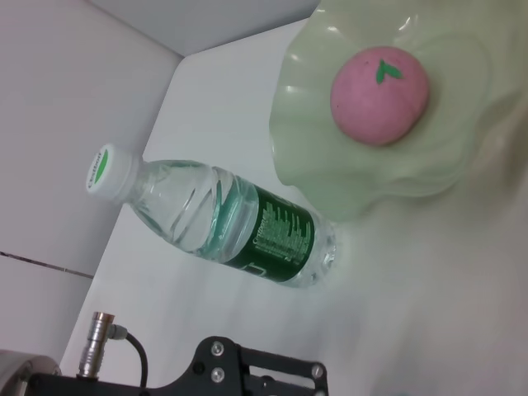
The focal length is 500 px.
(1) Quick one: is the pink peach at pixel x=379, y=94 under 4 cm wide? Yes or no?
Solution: No.
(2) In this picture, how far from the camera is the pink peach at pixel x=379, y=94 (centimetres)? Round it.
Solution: 32 cm, roughly.
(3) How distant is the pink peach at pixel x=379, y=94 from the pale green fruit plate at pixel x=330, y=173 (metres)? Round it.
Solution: The distance is about 0.07 m.
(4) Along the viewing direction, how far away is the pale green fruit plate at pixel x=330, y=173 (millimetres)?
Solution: Roughly 358 mm from the viewpoint.
